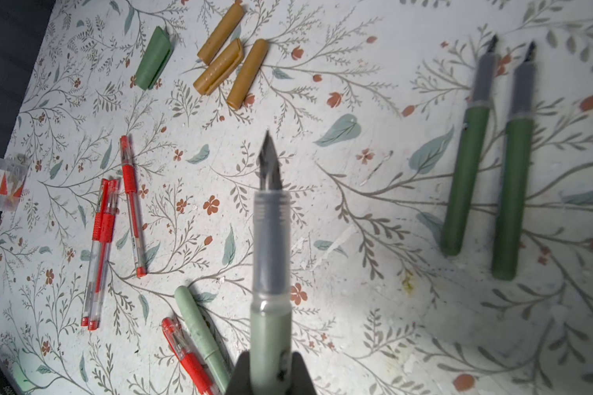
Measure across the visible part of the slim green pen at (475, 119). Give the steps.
Real span ≈ 12.4 cm
Edges: (448, 255), (493, 35)
Span in pixels = √((493 - 448)² + (255 - 35)²) = 225 px
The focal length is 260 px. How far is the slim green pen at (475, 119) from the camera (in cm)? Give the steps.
Depth = focal length × real span / span in pixels = 260 × 12.4 / 225 = 14.3 cm
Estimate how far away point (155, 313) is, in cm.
24.5
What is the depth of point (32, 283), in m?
0.344
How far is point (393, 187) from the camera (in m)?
0.173
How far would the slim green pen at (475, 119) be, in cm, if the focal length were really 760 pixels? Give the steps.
Depth = focal length × real span / span in pixels = 760 × 12.4 / 225 = 41.9 cm
